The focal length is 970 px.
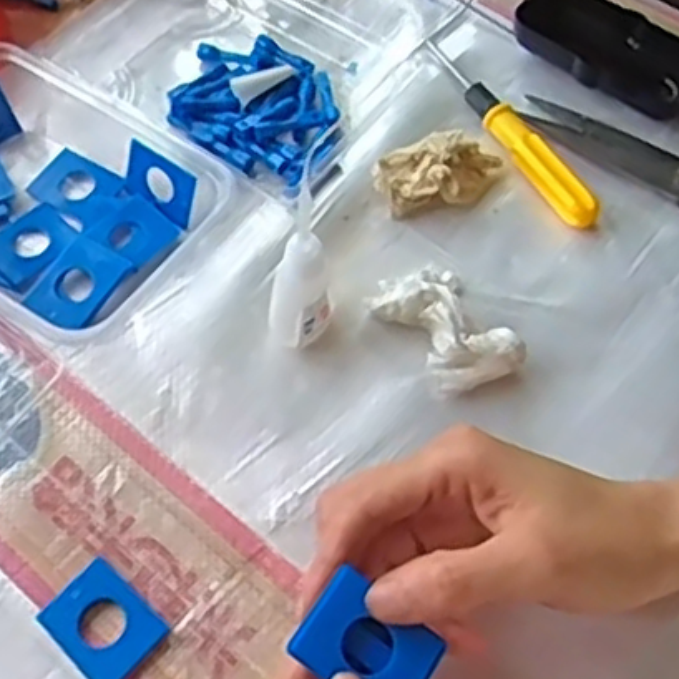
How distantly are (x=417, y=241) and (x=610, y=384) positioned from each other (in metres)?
0.114

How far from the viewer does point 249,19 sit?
21.54 inches

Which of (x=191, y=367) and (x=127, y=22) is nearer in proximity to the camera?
(x=191, y=367)

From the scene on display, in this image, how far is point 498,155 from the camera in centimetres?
50.3

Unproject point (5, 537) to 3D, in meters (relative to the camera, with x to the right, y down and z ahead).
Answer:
(-0.133, 0.078, 0.398)

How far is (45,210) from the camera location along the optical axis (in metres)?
0.479

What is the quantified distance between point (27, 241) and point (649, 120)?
331 millimetres

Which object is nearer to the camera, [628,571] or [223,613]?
[628,571]

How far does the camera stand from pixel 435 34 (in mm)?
554

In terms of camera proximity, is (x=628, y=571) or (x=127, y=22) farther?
(x=127, y=22)

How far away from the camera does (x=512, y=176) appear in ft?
1.633

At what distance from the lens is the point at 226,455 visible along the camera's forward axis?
0.418 m

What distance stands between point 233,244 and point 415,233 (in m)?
0.090

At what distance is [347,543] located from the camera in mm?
345

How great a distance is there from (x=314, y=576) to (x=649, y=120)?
31.8 cm

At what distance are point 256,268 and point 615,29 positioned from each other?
25.4 cm

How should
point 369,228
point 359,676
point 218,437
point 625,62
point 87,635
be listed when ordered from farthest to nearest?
1. point 625,62
2. point 369,228
3. point 218,437
4. point 87,635
5. point 359,676

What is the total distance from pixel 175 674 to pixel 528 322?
21.8 centimetres

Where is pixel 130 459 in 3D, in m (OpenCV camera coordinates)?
(-0.088, 0.050, 0.416)

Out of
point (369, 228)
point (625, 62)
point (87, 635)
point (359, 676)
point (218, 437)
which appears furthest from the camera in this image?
point (625, 62)

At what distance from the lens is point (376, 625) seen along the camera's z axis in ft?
1.093

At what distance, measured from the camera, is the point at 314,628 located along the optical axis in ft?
1.076

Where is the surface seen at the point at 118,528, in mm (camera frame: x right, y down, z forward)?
(-89, 76, 401)
